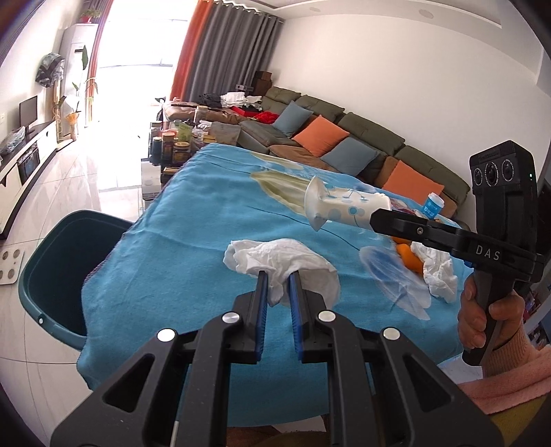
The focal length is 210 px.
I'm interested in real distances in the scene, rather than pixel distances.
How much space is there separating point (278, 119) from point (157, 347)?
99.42 inches

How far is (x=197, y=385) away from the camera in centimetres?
4.4

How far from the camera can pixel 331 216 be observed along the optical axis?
0.18 metres

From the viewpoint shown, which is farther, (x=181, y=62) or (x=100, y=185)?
(x=181, y=62)

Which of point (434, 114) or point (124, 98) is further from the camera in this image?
point (124, 98)

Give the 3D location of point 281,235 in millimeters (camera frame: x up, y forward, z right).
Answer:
(-16, 254, 4)

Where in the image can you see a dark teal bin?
[55,271]

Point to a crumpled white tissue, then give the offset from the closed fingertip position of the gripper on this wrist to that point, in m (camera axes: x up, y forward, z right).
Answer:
(282, 261), offset (0.012, -0.007, 0.003)

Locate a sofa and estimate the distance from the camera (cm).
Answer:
(372,131), 172.6 cm

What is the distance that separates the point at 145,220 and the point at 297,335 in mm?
208

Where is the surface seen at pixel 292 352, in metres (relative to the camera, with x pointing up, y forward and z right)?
(-0.101, 0.142, 0.011)

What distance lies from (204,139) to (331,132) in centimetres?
127.9

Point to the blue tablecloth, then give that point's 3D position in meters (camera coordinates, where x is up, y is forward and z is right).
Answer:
(193,247), at (-0.025, 0.196, -0.083)

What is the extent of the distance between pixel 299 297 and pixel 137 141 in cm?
285.9

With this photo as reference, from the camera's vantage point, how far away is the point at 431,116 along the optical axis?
1347 millimetres

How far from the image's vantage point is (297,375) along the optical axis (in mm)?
127

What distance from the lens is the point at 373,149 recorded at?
1.59 m

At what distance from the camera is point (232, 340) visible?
0.07m

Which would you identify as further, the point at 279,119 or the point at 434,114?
the point at 279,119

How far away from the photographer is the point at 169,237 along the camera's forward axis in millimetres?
196

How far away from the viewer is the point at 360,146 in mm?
1630

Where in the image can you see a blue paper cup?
[433, 206]
